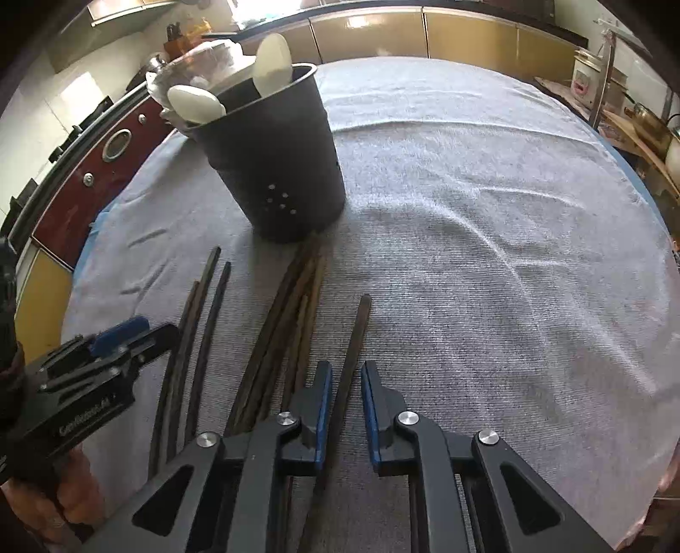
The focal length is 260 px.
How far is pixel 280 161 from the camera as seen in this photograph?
0.387ft

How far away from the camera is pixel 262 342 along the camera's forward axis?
0.144 m

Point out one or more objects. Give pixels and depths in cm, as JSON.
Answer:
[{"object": "single dark chopstick", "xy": [355, 340], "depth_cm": 13.5}]

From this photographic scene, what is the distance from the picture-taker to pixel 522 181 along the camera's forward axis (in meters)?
0.160

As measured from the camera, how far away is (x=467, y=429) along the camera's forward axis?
0.105 meters

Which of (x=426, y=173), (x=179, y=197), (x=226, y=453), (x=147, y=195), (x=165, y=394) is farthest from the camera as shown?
(x=147, y=195)

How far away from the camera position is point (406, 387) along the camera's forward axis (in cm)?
12.1

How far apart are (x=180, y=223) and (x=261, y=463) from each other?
0.251 m

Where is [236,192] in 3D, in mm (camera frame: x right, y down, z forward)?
(-65, -65, 139)

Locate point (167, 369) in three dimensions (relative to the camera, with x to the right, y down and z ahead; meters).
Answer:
(-0.124, 0.049, 0.149)

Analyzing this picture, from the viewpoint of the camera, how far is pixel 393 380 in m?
0.123

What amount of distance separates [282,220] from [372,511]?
0.172 metres

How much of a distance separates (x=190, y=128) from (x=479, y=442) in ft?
0.582

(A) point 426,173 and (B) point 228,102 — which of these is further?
(A) point 426,173

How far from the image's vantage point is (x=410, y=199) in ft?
0.555

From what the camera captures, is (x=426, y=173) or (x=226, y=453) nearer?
(x=226, y=453)

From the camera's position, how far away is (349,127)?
9.07 inches

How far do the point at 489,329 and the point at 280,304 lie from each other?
11.9 centimetres
